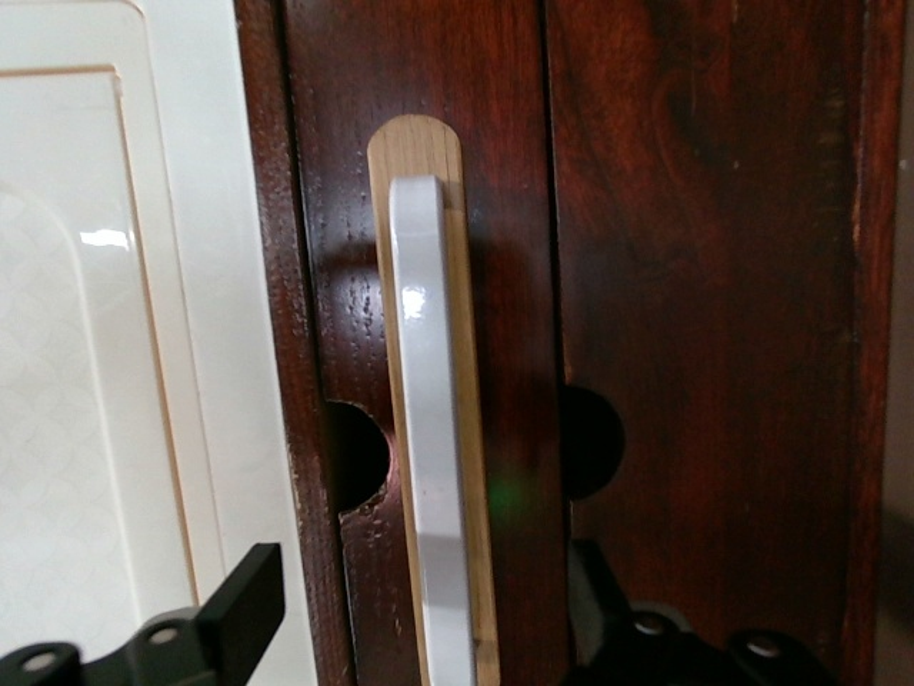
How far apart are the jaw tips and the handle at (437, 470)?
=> 1.9cm
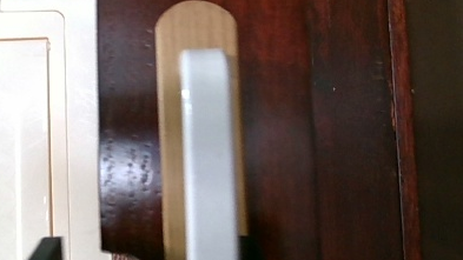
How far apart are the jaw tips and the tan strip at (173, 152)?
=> 3.5cm
